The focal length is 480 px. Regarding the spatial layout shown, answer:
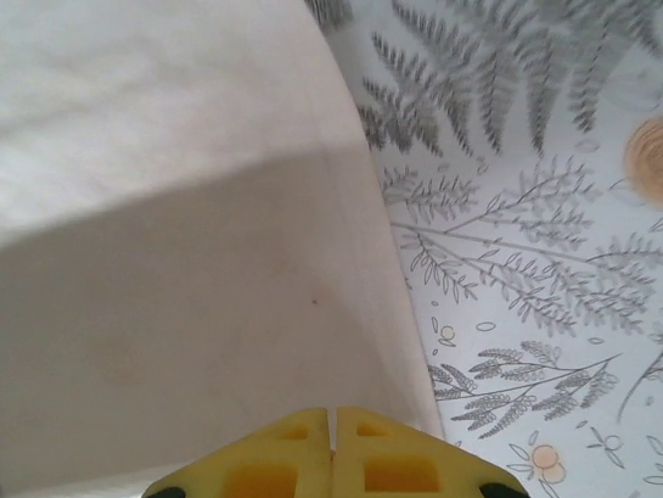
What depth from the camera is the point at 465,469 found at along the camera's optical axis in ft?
0.218

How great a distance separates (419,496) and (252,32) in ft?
0.669

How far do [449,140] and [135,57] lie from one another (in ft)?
0.479

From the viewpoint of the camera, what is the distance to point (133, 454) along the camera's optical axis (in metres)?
0.208

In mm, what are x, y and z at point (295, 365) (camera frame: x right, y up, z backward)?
(-16, -51, -207)

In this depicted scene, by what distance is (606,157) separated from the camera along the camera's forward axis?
0.673 feet

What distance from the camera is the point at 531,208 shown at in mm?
206

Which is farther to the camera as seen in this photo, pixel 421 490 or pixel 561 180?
pixel 561 180

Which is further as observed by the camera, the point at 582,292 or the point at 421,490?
the point at 582,292

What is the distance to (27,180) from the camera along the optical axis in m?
0.213

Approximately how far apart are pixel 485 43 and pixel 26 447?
273mm

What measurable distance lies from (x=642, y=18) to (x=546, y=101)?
2.16 inches

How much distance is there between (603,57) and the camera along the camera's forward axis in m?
0.206

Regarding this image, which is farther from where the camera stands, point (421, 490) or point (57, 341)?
point (57, 341)

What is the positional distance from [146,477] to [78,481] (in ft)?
0.103

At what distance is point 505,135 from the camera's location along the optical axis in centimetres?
20.7

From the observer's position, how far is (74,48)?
0.703 feet

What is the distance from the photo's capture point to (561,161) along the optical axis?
0.206 m

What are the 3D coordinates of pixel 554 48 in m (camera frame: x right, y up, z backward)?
(0.097, 0.088, -0.207)

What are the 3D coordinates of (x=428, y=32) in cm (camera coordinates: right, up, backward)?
(4.3, 9.5, -20.9)

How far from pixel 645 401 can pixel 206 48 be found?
0.246m
